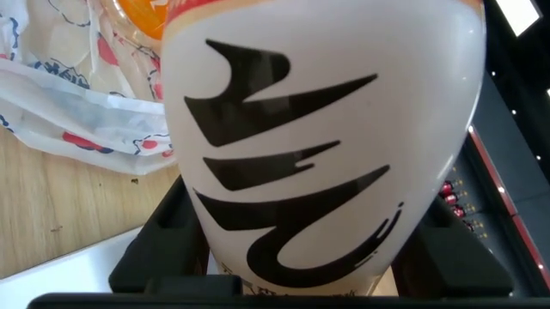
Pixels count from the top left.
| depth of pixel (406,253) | 8.3 cm |
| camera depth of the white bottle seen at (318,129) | 5.3 cm |
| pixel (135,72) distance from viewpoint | 23.9 cm |
